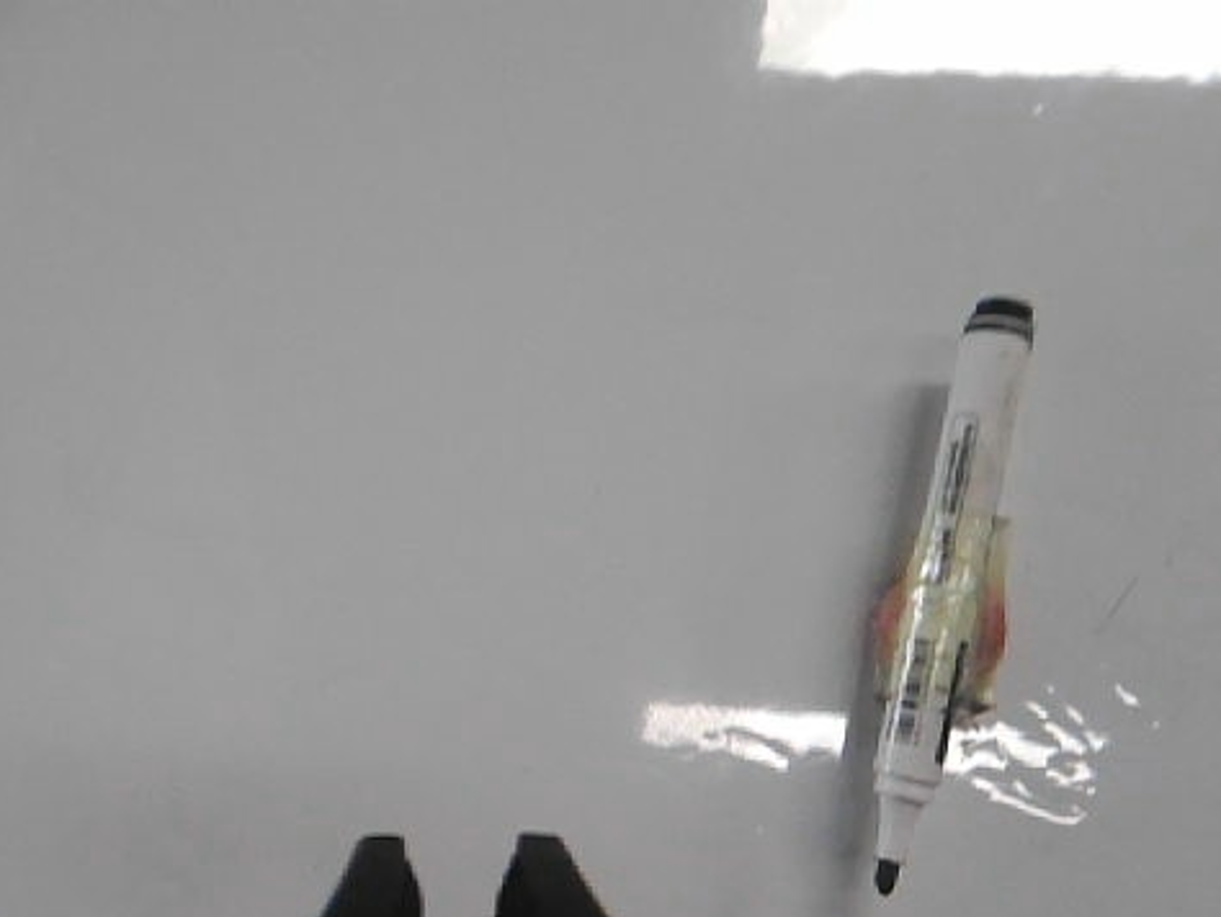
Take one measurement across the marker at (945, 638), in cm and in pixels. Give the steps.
Real span ≈ 12.3 cm
Edge pixels: (916, 824), (1001, 298)
Span in the image = √((1001 − 916)² + (824 − 298)²) = 533 px
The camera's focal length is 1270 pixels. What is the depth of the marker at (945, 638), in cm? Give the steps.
Depth = focal length × real span / span in the image = 1270 × 12.3 / 533 = 29.3 cm
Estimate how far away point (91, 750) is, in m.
0.322
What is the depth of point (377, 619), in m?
0.322
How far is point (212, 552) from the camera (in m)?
0.328
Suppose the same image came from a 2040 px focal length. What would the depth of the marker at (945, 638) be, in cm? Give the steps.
Depth = focal length × real span / span in the image = 2040 × 12.3 / 533 = 47.1 cm
